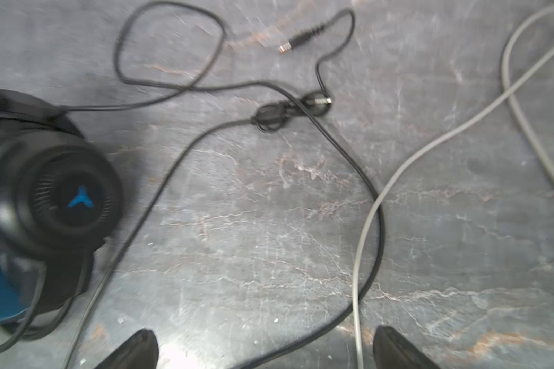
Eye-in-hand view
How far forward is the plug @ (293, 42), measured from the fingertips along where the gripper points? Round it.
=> 21cm
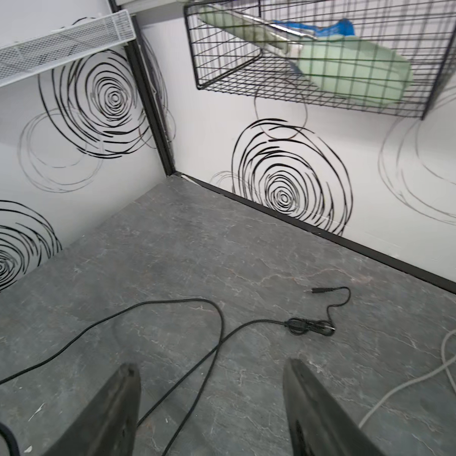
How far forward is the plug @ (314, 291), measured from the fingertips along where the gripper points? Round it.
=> 28cm
